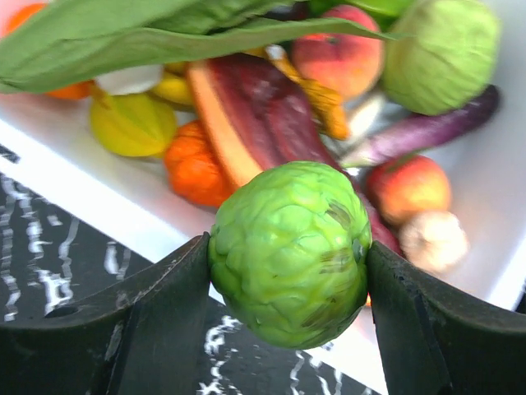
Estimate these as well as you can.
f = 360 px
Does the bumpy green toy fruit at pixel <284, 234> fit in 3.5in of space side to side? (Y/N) Y
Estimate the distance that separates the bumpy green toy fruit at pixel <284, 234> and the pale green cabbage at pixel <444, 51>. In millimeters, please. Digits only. 224
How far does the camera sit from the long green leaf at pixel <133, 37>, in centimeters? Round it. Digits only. 20
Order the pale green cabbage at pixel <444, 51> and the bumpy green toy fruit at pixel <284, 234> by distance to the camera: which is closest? bumpy green toy fruit
